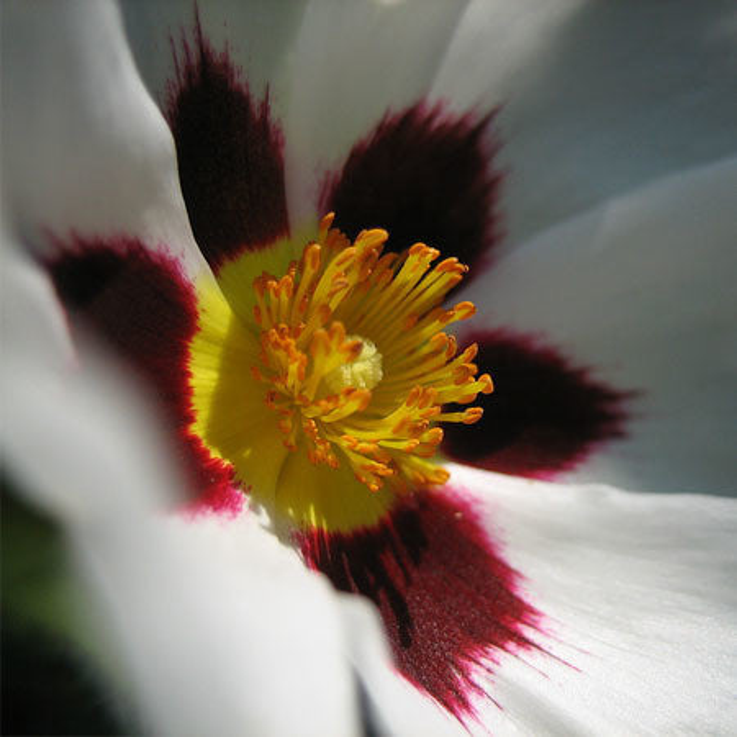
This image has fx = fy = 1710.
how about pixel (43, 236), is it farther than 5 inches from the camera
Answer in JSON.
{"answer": false}
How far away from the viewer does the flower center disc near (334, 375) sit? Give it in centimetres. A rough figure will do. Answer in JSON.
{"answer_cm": 11}
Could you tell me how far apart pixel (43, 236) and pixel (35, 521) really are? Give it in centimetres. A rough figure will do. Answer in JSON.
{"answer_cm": 2}
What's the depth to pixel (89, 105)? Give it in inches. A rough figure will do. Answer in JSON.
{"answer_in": 4}
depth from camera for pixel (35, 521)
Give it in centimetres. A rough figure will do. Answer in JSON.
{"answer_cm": 9}
